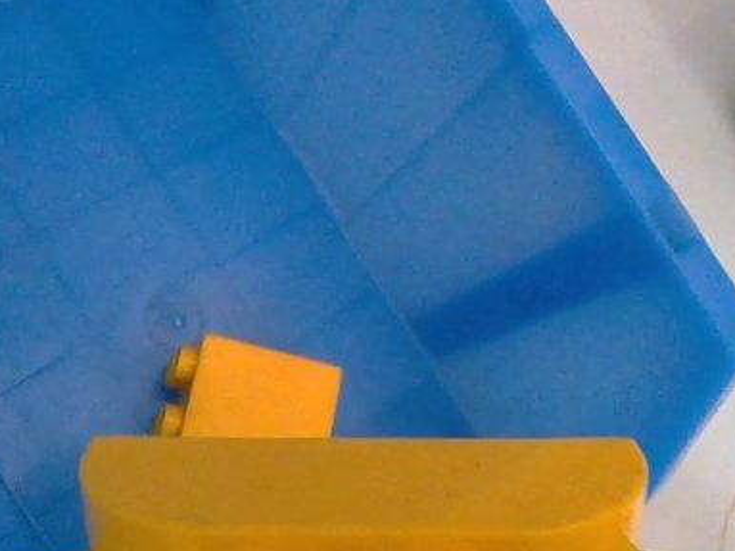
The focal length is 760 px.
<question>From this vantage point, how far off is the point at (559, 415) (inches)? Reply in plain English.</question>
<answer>The point at (559, 415) has a depth from the camera of 8.3 inches.</answer>
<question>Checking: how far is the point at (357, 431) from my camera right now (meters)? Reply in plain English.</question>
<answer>The z-distance from the camera to the point at (357, 431) is 0.233 meters.</answer>
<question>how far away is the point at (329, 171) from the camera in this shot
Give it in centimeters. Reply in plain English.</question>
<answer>The point at (329, 171) sits 23.9 centimeters from the camera.</answer>
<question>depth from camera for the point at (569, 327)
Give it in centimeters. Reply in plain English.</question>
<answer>From the lens, the point at (569, 327) is about 18.9 centimeters away.</answer>
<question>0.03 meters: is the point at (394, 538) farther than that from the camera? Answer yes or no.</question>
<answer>Yes.</answer>
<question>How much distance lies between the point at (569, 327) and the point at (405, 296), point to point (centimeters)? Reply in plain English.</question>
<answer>distance from the point at (569, 327) to the point at (405, 296) is roughly 6.3 centimeters</answer>
